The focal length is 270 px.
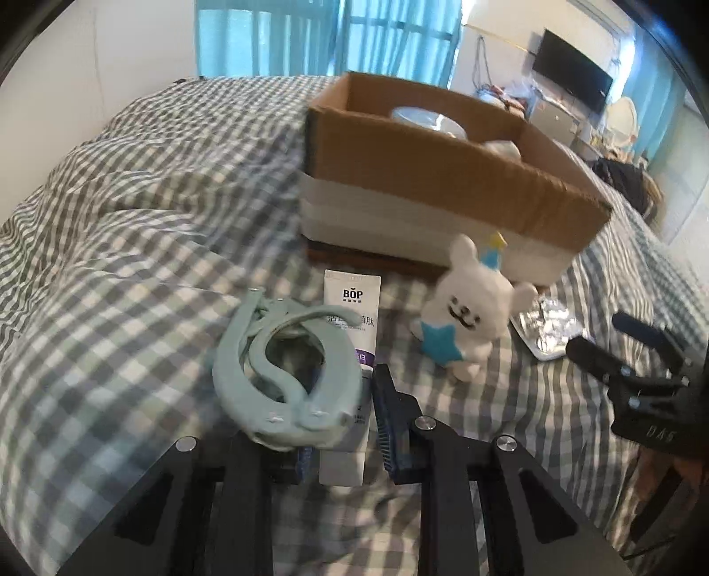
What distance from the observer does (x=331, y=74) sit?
154.2cm

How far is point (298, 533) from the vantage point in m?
0.08

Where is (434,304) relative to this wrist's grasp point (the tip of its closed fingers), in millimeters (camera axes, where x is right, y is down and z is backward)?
(47, -34, -5)

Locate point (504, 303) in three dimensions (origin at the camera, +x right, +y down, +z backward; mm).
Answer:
(76, 0, -114)

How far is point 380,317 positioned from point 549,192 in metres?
0.13

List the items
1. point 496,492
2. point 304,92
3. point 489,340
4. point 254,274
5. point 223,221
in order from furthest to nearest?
1. point 304,92
2. point 223,221
3. point 254,274
4. point 489,340
5. point 496,492

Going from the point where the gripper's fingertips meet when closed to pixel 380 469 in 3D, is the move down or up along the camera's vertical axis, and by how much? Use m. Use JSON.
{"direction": "down", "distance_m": 0.045}

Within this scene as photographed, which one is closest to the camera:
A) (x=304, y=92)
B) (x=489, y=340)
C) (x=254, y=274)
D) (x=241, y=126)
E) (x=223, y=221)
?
(x=489, y=340)

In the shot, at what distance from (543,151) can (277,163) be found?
270mm

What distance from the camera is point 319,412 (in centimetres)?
6.9

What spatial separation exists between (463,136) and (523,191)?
84mm

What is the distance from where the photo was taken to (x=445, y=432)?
7.0 centimetres

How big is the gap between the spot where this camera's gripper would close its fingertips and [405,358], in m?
0.04

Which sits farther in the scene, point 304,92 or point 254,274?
point 304,92

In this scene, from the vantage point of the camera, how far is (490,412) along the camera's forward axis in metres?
0.13

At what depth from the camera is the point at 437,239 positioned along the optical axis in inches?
6.12

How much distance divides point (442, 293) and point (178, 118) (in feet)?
1.54

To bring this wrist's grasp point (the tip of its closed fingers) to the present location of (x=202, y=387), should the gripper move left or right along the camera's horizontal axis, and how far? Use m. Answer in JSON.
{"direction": "left", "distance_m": 0.061}

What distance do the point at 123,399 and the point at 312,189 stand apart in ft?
0.45

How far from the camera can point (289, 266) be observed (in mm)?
177

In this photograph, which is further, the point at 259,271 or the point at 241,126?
the point at 241,126

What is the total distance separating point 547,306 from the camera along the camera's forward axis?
0.589 feet

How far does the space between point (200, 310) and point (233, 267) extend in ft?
0.16

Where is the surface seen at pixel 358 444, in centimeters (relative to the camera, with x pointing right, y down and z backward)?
(0.6, 5.9, -10.4)

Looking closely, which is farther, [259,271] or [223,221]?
[223,221]

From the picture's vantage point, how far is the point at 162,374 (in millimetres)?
94

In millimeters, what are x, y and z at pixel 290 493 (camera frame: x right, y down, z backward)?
(-23, 83, -97)
